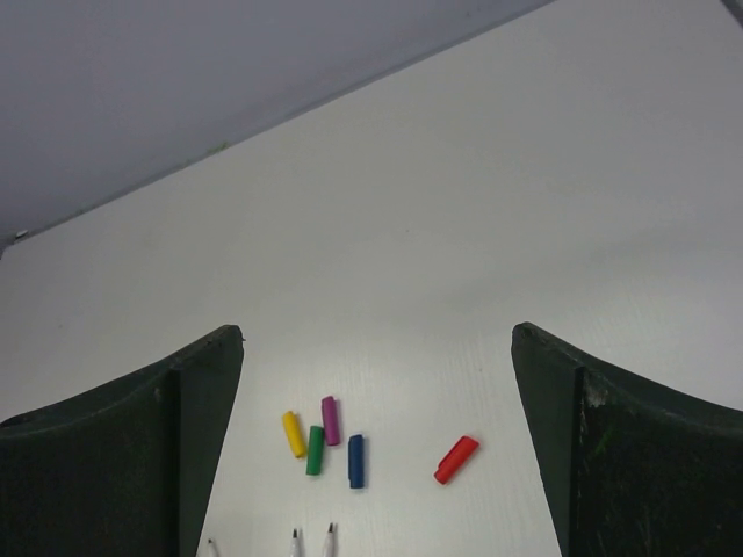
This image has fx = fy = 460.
**How far off is the yellow cap at (297, 446) from the hand's fingertips?**
29 centimeters

**Would you say the green cap at (316, 432) is less than 20 centimeters from the gripper's fingertips? Return a boolean.**
false

**Hey, is the magenta cap at (329, 403) within 52 centimeters of your fingertips right now? Return a boolean.**
true

**Along the gripper's axis, how far is the red cap at (466, 446) ahead of the jaws?**
4 centimeters

**Does the red cap at (466, 446) sit on the left-hand side of the gripper in this picture? Return a boolean.**
false

